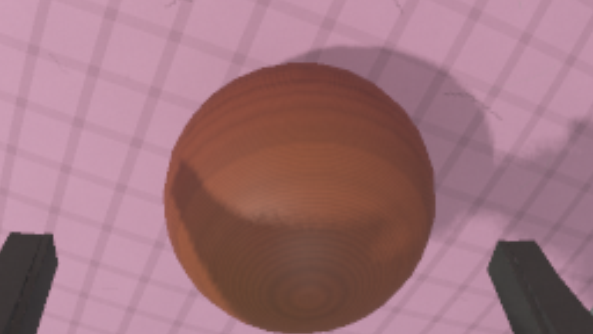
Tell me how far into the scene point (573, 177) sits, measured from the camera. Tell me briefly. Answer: Looks like 19.1 cm.
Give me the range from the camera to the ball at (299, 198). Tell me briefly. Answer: It's about 11.4 cm away.
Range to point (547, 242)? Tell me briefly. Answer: Roughly 20.7 cm.
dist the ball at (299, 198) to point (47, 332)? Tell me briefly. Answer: Best guess: 15.7 cm.
